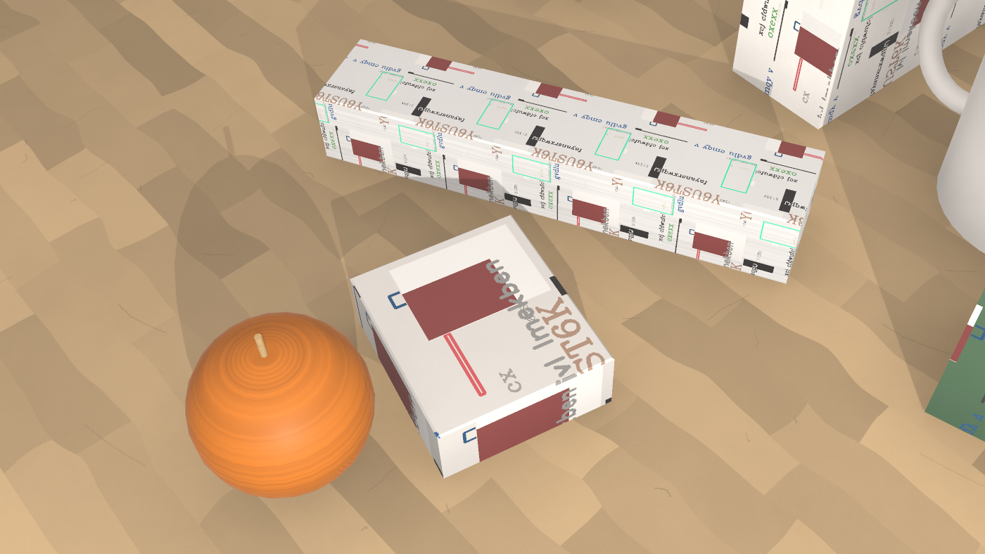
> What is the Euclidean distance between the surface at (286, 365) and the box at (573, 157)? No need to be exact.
160mm
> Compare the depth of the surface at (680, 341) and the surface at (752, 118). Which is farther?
The surface at (752, 118)
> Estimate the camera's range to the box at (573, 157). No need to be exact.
457mm
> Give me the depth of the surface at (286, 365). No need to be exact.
365mm
